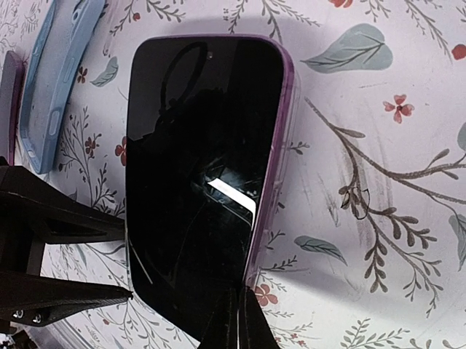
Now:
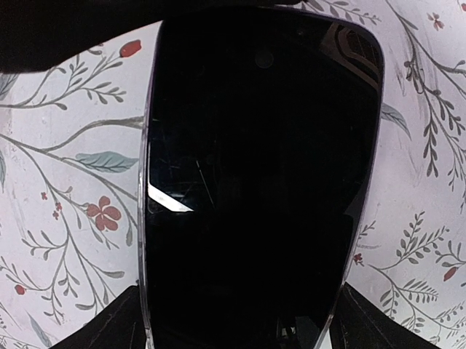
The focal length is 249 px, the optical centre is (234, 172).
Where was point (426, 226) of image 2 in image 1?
[374, 328]
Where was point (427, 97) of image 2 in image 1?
[373, 221]
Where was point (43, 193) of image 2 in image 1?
[109, 275]
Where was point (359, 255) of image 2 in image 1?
[302, 341]
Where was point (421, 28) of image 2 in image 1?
[372, 132]
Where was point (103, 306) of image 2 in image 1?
[152, 338]
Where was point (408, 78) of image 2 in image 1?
[345, 207]
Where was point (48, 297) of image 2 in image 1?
[122, 328]
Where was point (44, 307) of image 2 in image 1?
[120, 333]
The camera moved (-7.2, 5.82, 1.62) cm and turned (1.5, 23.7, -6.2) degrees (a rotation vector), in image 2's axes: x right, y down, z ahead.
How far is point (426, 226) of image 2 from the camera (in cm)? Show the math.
In image 1: (374, 328)
Lens distortion: too large to triangulate
Depth ≈ 9.0 cm
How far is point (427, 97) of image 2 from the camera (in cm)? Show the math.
In image 1: (373, 221)
Lens distortion: too large to triangulate
Depth ≈ 8.3 cm
